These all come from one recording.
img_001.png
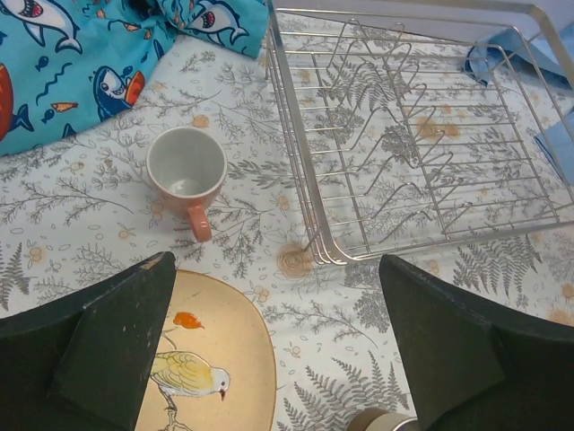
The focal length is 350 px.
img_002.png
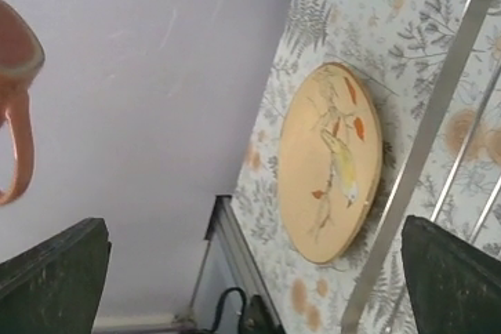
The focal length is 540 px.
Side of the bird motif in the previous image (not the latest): left.
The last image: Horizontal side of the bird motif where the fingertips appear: left
